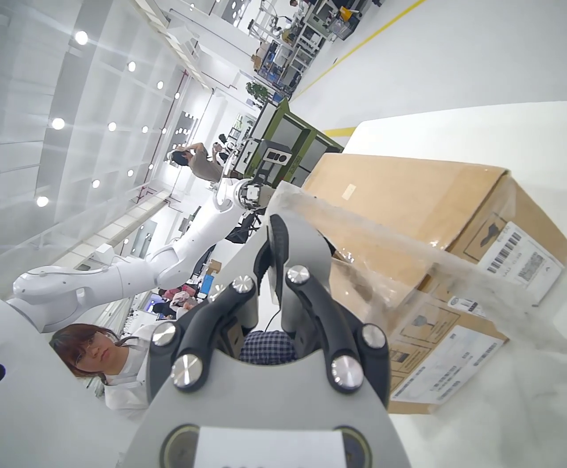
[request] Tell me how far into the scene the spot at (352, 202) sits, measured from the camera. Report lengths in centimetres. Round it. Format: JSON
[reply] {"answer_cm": 26}
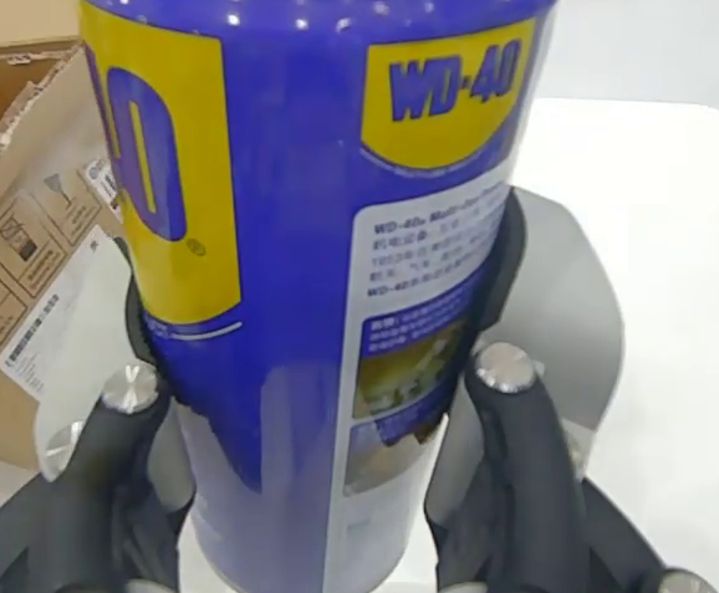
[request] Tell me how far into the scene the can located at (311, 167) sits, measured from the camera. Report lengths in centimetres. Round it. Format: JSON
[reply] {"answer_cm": 7}
